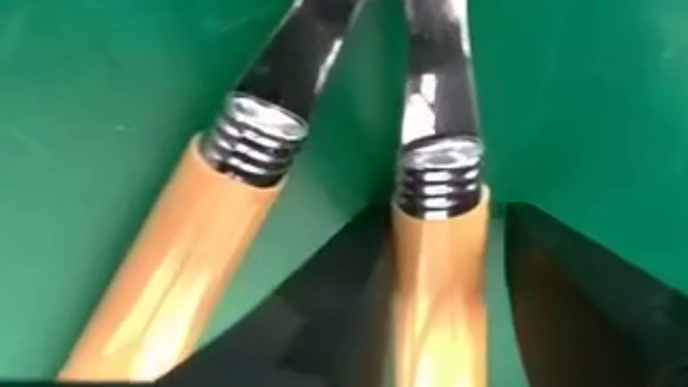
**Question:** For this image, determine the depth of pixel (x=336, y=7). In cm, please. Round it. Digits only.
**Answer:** 8

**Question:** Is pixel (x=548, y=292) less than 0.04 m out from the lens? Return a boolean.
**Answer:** False

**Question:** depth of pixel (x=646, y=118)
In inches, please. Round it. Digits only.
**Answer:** 4

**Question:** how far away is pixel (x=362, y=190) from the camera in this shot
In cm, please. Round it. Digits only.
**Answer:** 10

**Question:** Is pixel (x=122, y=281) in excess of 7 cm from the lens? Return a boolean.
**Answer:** True

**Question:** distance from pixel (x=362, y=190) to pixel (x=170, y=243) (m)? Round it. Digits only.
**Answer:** 0.03

